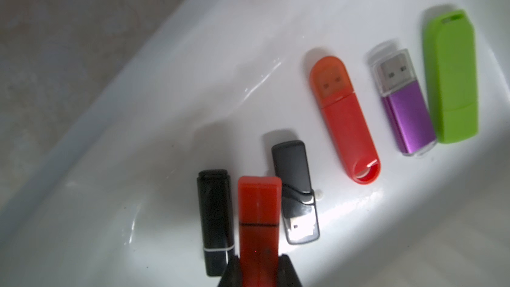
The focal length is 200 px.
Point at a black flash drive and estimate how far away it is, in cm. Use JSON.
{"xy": [288, 152], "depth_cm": 10.5}
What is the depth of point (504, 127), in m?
0.114
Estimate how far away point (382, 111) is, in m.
0.110
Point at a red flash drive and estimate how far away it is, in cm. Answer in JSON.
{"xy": [331, 84], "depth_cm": 9.9}
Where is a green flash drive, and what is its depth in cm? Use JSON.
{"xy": [448, 33], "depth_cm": 9.5}
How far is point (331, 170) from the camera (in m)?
0.115
